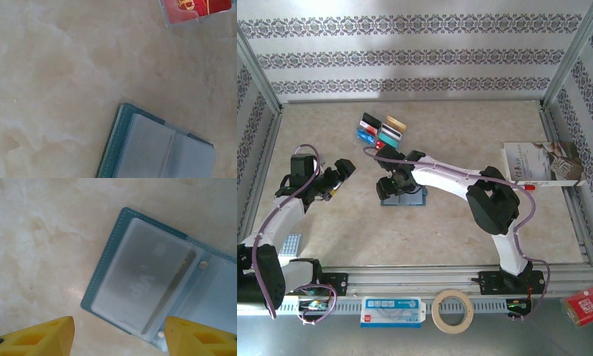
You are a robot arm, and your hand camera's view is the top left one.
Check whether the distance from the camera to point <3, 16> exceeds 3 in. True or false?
true
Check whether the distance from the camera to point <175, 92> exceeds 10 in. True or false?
true
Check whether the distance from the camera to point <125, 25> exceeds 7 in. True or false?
true
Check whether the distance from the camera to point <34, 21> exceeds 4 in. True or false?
true
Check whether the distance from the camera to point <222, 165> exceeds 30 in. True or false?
false
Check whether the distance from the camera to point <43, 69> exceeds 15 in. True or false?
false
